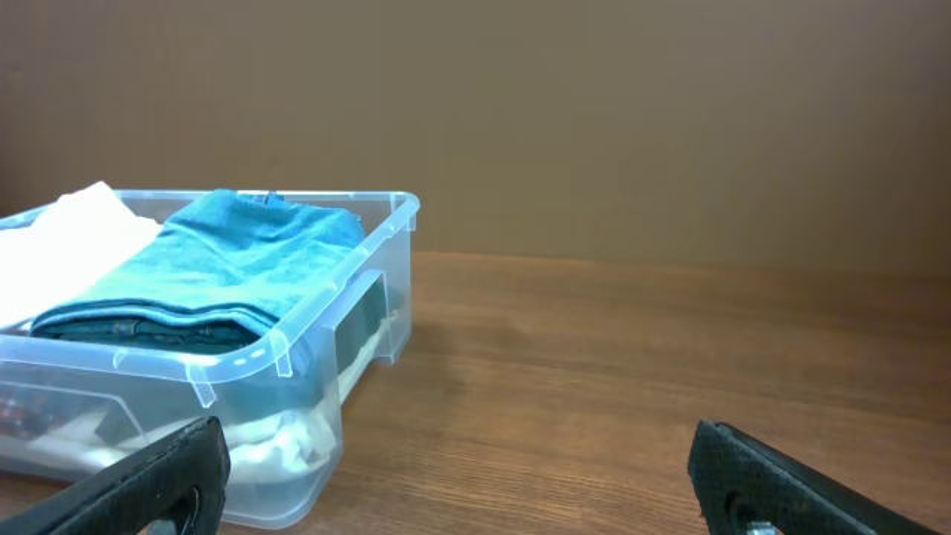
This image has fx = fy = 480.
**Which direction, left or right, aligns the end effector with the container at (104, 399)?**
For the container at (104, 399), it's left.

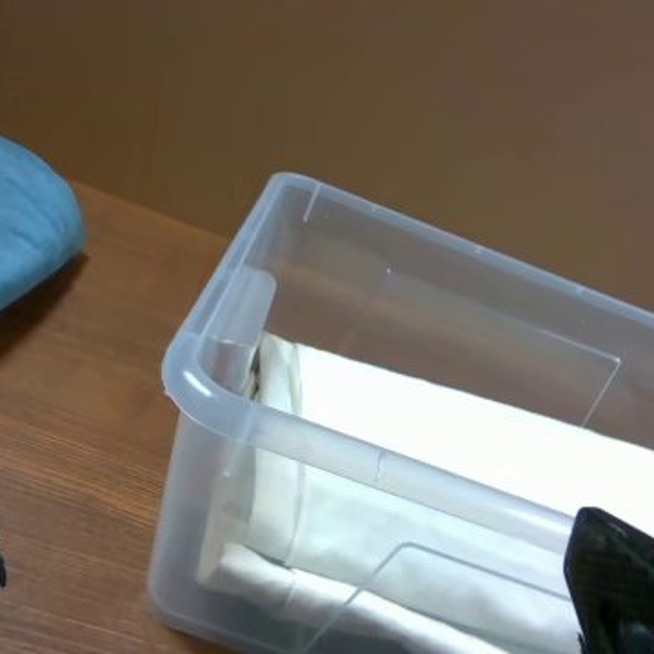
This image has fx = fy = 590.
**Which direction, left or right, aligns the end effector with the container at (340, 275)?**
For the container at (340, 275), it's right.

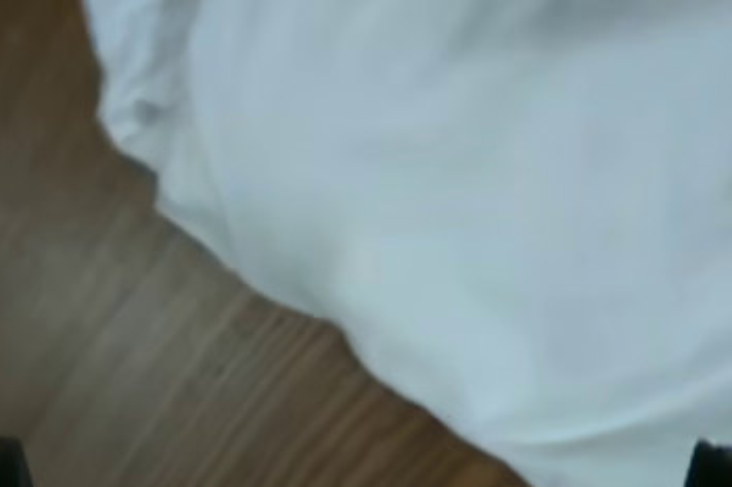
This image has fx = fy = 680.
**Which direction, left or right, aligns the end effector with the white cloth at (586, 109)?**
For the white cloth at (586, 109), it's right.

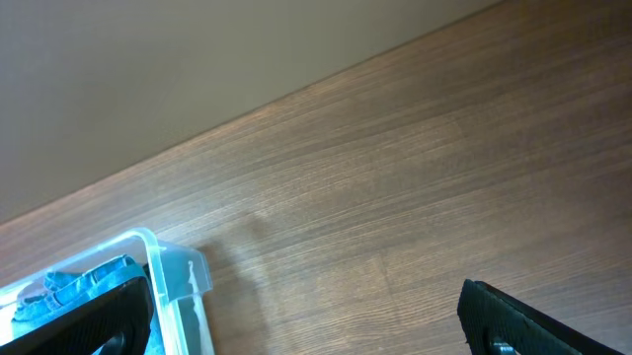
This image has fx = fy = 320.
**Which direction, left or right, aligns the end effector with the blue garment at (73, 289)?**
For the blue garment at (73, 289), it's left.

